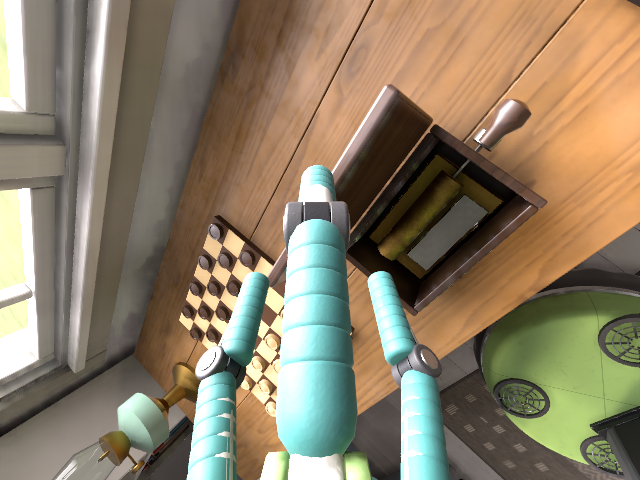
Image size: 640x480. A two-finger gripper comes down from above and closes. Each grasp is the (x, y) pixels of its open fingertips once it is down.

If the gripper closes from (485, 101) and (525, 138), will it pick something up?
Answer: Yes

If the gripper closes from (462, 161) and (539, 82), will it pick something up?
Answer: Yes

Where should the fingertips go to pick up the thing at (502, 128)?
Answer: [[476, 112], [523, 141]]

